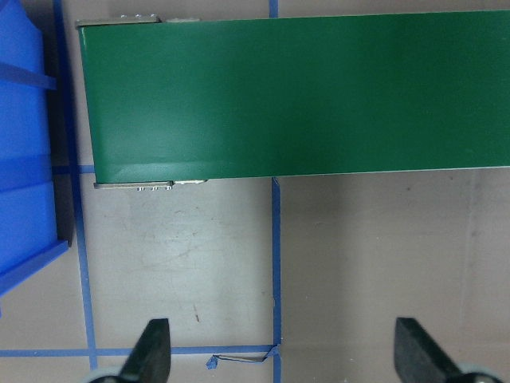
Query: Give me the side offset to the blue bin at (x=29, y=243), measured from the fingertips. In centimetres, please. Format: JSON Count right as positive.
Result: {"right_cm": -24.9}
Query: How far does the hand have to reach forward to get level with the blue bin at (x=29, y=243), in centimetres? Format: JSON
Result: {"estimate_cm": 22.0}
